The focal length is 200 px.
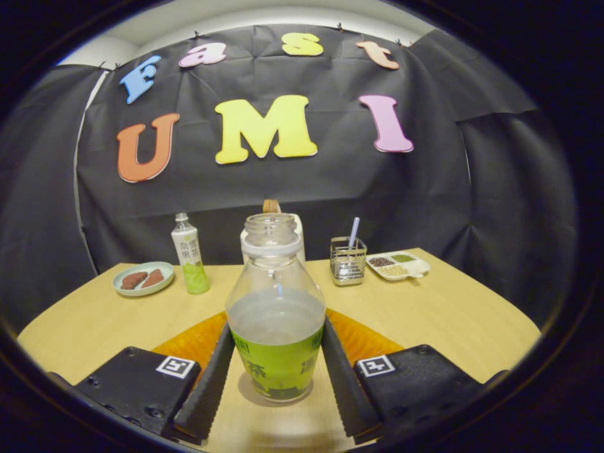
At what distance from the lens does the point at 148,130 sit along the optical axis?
0.530 metres

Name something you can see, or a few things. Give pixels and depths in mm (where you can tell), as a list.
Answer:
- table (455, 314)
- wire holder (346, 261)
- pale cup (299, 234)
- plate (142, 279): 437 mm
- uncapped clear bottle (275, 326)
- orange coaster (191, 343): 80 mm

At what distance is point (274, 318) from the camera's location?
92 mm

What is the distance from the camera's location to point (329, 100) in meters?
0.602

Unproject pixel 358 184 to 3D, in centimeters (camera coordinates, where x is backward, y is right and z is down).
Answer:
(-65.1, 19.1, -16.3)

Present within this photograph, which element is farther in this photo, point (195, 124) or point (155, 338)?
point (195, 124)

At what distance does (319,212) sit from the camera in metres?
0.655

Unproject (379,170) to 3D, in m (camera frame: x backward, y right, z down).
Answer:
(-0.650, 0.274, -0.222)

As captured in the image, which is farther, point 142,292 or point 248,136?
point 248,136

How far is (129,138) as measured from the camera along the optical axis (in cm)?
51.5

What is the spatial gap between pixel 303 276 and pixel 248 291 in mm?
32

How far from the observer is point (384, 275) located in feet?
1.501

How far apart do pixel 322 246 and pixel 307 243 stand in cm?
5.1

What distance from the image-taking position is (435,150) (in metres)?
0.648

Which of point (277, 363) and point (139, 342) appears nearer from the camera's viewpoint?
point (277, 363)

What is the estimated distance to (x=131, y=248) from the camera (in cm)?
59.3

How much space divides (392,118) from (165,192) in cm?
89.9

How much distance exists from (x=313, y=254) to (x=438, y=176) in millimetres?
633
